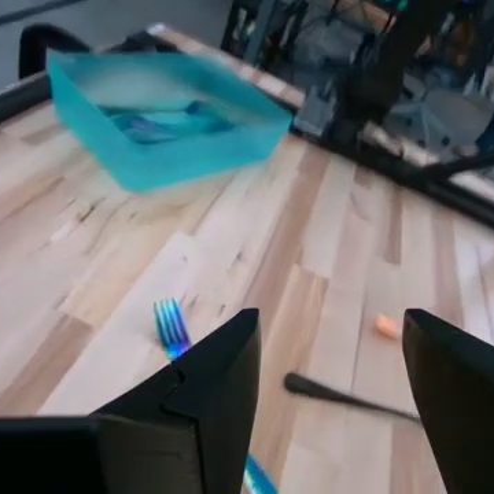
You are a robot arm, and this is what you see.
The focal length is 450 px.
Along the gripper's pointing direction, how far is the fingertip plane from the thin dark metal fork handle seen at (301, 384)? about 229 mm
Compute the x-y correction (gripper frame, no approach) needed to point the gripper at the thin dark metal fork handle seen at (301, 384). left by 2 mm, then down by 187 mm
